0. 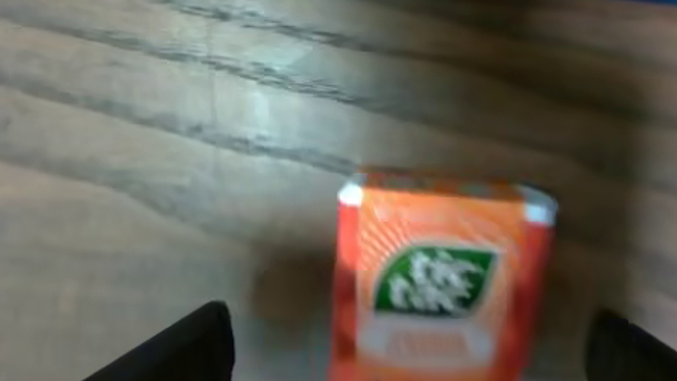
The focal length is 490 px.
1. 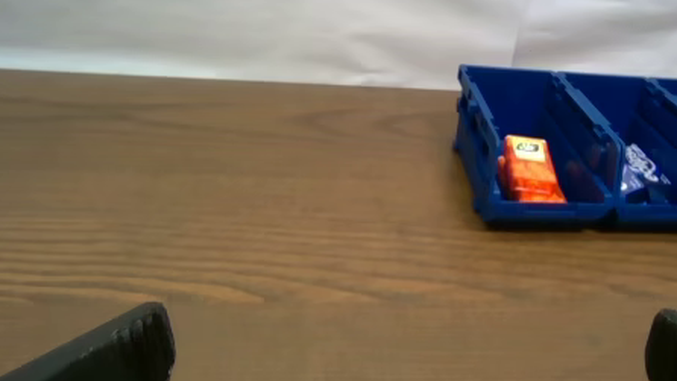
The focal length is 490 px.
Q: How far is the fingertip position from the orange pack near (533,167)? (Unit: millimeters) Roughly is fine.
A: 323 millimeters
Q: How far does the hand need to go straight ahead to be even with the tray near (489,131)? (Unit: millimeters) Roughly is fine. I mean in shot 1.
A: 292 millimeters
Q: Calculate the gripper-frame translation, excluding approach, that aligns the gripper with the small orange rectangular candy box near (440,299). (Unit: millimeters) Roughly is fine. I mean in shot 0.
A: Right: 8 millimeters, up: 9 millimeters
